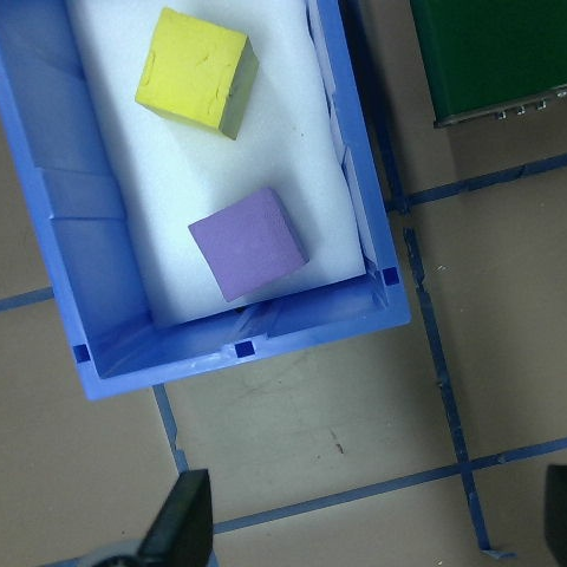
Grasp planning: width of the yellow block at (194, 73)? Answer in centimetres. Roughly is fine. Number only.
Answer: 7
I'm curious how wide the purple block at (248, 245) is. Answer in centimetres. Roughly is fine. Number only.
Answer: 6
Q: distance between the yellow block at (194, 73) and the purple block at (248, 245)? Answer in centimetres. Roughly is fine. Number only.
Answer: 11
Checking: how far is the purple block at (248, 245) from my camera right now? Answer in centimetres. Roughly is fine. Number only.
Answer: 36
